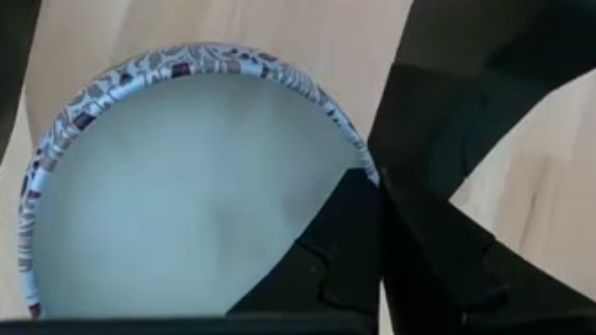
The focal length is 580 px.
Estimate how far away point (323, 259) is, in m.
0.070
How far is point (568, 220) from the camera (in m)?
0.416
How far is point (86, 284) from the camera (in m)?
0.099
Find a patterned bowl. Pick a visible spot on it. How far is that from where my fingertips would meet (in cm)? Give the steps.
Where the fingertips would meet: at (368, 189), depth ~ 11.0 cm
Patterned bowl: at (197, 152), depth ~ 10.5 cm
Ahead = object depth - fingertip depth = 10.5 - 11.0 = -0.5 cm
Right of the fingertips ~ -3.2 cm
Down from the fingertips ~ -0.7 cm
Total distance = sqrt(ahead**2 + right**2 + down**2) = sqrt((-0.5)**2 + (-3.2)**2 + (-0.7)**2) = 3.3 cm
